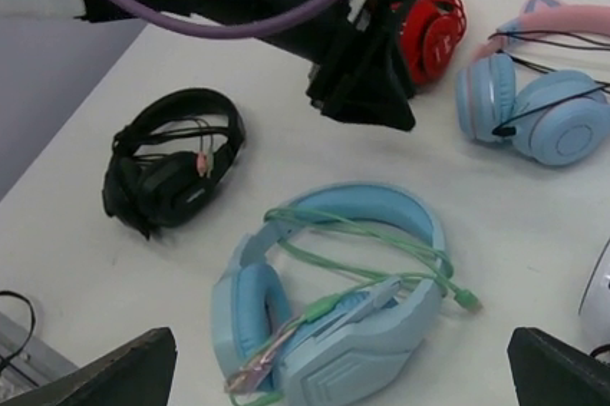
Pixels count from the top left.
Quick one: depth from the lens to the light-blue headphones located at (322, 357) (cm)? ~40.8 cm
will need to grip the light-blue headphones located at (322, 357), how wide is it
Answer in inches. ~7.9 in
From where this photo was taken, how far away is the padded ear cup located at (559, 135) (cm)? ~47.7 cm
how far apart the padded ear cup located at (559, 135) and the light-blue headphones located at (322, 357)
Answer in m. ~0.273 m
